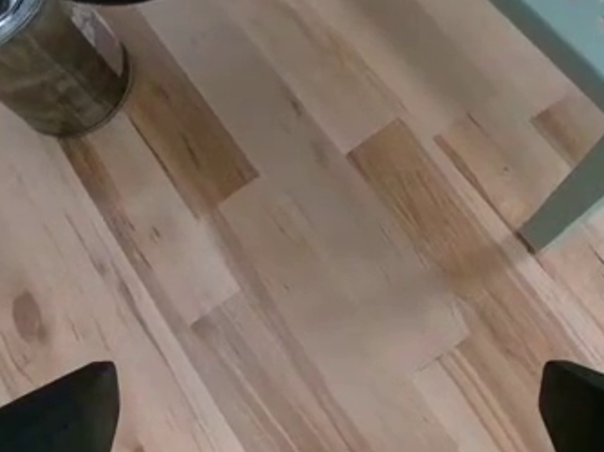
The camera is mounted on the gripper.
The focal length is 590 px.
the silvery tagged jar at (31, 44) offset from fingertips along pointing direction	0.206 metres
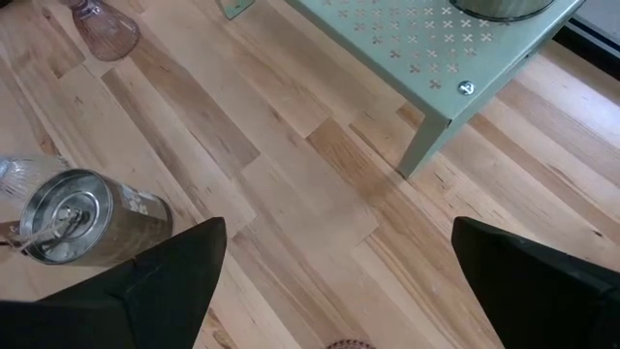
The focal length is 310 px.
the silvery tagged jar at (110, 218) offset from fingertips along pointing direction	0.118 metres
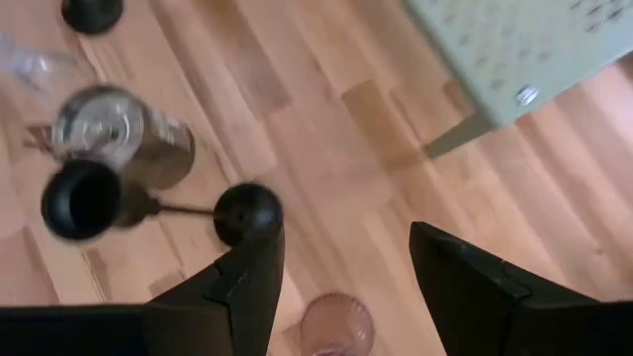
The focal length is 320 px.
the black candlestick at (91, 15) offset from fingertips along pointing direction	0.297 metres
